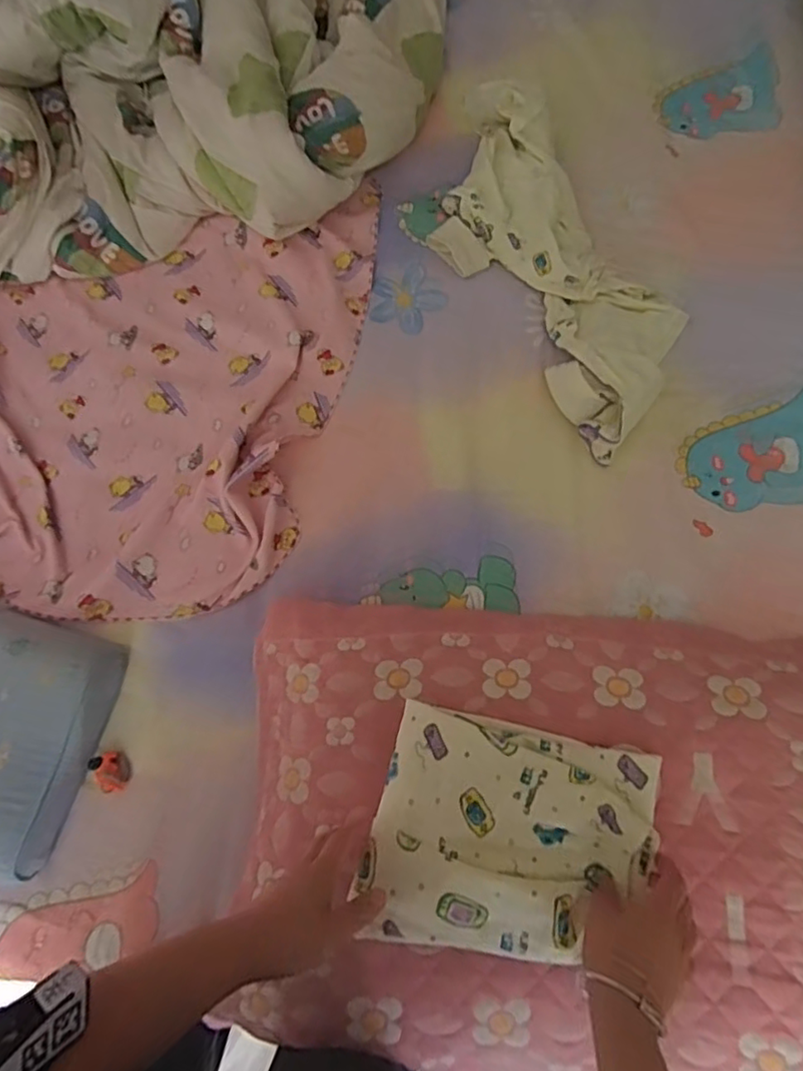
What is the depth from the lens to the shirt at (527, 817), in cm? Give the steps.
Edges: (377, 809), (653, 870)
Physical size across the line of sight ≈ 26.3 cm
Size in the image = √((653 − 377)² + (870 − 809)²) = 283 px
Focal length ≈ 600 px
Depth = focal length × physical size ÷ size in the image = 600 × 26.3 ÷ 283 = 55.8 cm
